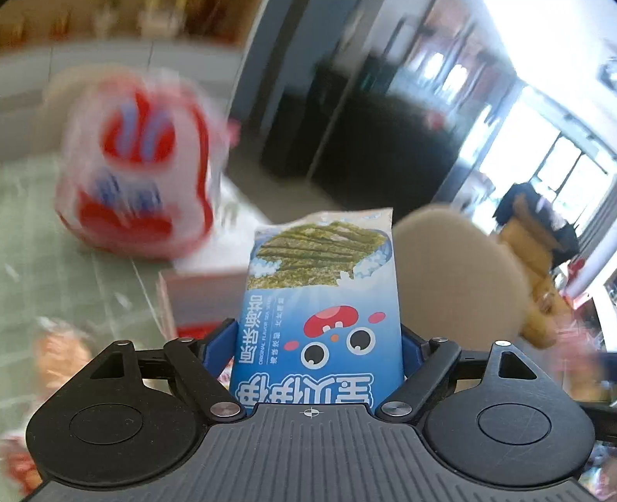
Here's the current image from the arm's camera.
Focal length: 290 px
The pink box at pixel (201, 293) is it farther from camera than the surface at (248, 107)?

no

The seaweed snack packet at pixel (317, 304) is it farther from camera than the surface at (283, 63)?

no

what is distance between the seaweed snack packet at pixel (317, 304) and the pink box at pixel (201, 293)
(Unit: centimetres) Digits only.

18.9

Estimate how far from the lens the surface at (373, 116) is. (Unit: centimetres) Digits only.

187.4

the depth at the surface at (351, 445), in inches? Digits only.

1.9

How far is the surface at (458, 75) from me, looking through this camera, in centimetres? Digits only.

230.7

